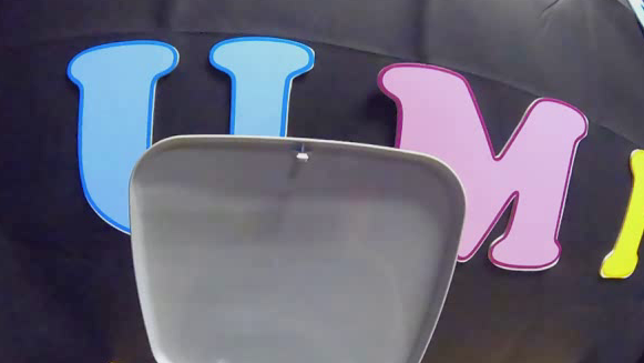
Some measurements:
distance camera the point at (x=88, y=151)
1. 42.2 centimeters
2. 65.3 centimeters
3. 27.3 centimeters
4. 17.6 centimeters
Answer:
1
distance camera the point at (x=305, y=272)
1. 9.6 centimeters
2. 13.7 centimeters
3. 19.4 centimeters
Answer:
3
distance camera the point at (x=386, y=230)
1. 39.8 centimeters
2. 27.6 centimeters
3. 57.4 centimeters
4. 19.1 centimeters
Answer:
4
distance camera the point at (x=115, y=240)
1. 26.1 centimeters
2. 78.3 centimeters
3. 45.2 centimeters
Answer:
3
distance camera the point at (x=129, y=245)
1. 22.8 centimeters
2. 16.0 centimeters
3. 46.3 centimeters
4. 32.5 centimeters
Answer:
3
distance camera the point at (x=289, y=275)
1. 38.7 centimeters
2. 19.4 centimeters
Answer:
2
